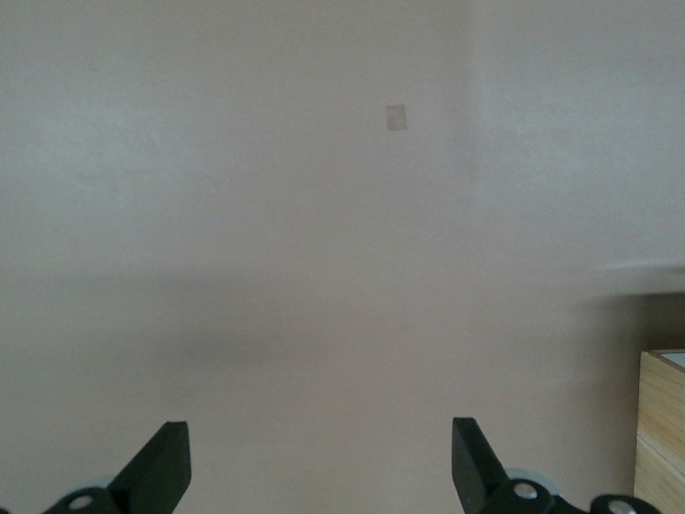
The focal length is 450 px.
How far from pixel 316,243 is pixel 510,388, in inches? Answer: 12in.
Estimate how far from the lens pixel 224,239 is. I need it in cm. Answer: 56cm.
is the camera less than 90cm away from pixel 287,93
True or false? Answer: True.
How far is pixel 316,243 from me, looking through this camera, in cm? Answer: 56cm.
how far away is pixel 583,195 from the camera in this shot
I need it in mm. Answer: 534mm.
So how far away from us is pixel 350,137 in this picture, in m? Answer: 0.54m.
